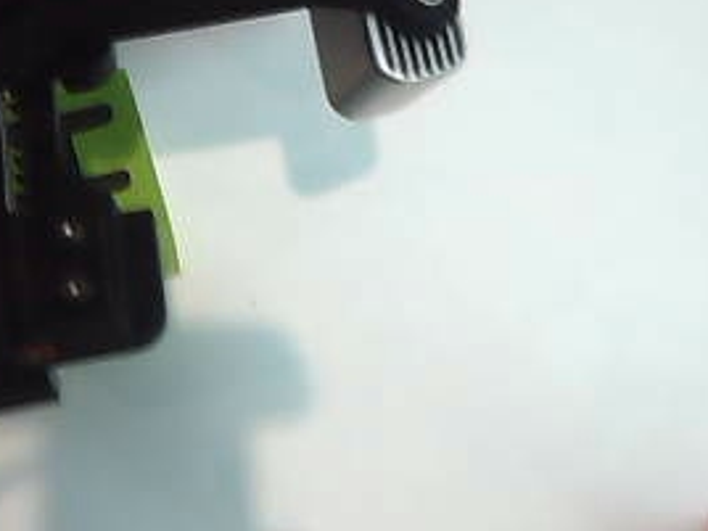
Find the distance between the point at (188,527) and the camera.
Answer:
35.1 centimetres.
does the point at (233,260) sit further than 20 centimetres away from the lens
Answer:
Yes.
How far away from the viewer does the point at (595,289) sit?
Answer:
38.2 centimetres.
